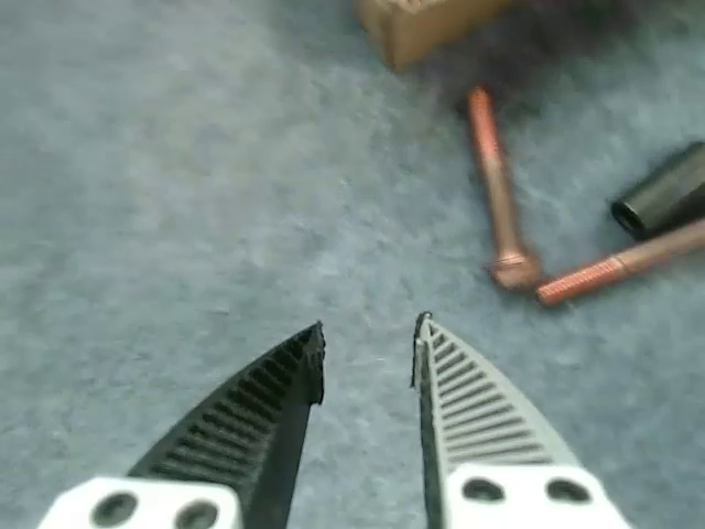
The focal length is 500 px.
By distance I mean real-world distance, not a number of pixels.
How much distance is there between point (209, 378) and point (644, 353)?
16.7 centimetres

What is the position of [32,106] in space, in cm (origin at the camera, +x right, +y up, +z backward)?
(-14.0, 6.9, -21.9)

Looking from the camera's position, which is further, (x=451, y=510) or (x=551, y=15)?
(x=551, y=15)

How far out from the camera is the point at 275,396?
10.3cm

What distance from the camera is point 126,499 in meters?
0.07

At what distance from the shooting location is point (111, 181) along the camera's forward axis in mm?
212

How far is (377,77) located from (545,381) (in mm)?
133

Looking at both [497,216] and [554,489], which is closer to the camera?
[554,489]

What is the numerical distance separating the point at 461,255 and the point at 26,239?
0.610 feet

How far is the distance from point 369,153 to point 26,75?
0.517 feet

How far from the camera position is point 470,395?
9.8 centimetres

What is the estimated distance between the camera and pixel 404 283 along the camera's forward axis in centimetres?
19.4

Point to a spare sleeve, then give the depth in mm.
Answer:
[666, 191], 170 mm

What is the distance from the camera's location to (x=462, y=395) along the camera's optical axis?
0.10 m

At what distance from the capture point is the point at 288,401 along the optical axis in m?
0.10

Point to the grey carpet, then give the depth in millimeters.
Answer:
[166,165], 209 millimeters

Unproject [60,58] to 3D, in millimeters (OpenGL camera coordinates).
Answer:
(-128, 89, -217)

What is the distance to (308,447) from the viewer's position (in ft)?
0.65

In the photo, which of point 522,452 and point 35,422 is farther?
point 35,422
